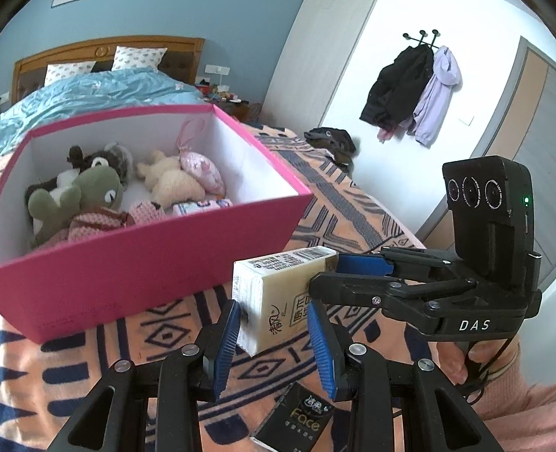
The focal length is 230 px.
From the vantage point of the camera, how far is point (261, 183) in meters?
0.27

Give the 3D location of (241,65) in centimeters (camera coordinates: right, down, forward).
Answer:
(-34.8, -159.1, 188.2)

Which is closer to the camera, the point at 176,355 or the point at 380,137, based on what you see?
the point at 176,355

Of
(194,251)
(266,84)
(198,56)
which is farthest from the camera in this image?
(266,84)

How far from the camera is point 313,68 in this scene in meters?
1.74

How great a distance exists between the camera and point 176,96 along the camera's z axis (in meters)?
1.13

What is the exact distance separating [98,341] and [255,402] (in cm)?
14.6

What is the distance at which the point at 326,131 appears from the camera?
1560 mm

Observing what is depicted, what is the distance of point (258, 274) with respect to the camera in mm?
108

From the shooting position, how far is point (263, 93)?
7.311 feet

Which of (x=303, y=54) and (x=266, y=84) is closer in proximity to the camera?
(x=303, y=54)

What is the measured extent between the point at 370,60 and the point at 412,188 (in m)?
1.02

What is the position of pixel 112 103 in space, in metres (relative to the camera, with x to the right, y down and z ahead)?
(-0.718, -0.563, 0.729)

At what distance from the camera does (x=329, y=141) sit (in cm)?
154.4

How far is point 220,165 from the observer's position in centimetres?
33.0

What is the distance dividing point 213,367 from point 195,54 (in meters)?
2.21

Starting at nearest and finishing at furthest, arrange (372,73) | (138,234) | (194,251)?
1. (138,234)
2. (194,251)
3. (372,73)

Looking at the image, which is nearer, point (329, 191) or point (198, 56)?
point (329, 191)

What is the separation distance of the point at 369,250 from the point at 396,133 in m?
1.36

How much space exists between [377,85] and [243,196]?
140.5 cm

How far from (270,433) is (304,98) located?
2222mm

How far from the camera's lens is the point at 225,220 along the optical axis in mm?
161

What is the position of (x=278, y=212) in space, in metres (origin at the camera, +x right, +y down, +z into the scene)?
(0.001, -0.011, 0.196)
